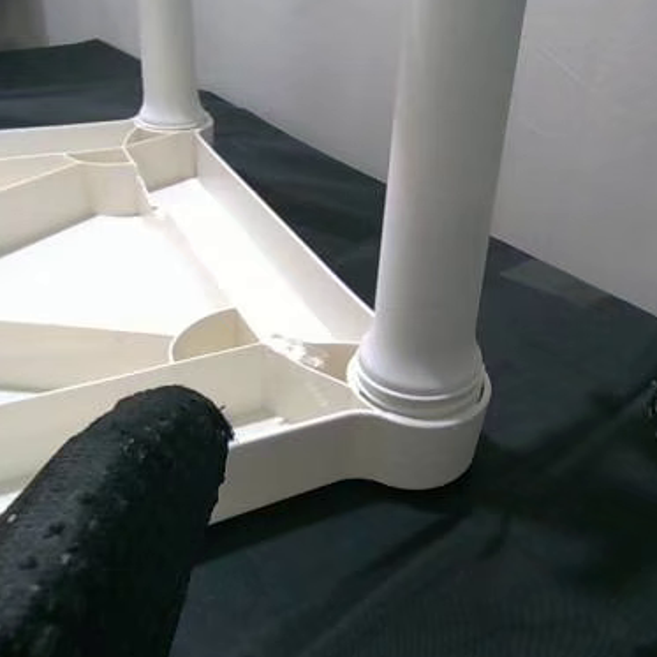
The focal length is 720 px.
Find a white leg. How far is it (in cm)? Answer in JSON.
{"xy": [420, 370], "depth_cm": 33.1}
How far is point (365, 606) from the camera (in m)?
0.290
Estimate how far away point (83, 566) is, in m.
0.061
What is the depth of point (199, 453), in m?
0.088
